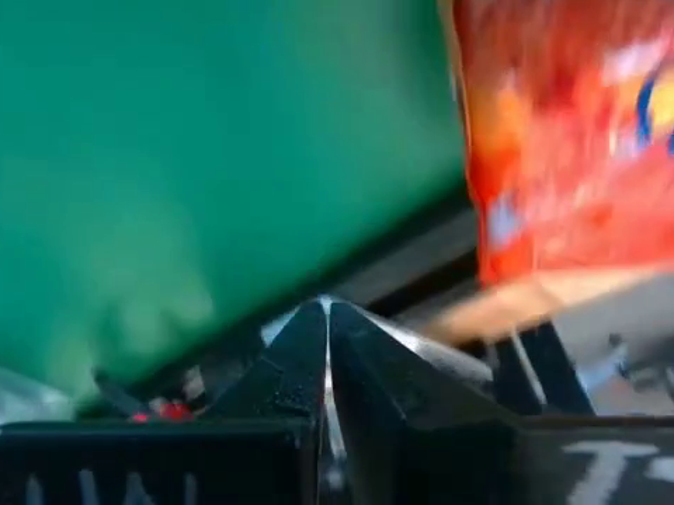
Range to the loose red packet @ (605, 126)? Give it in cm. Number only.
11.9
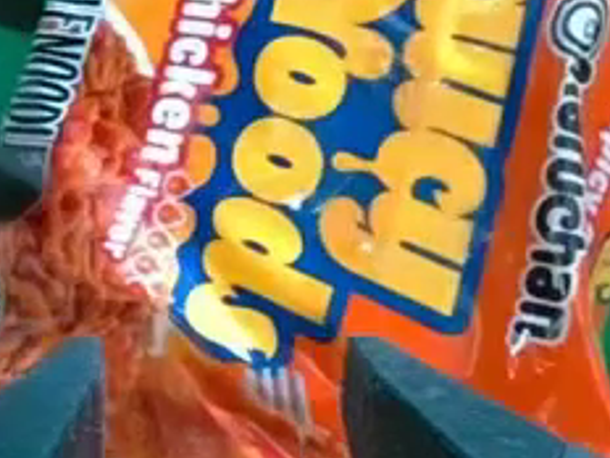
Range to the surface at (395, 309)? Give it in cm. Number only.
12.0
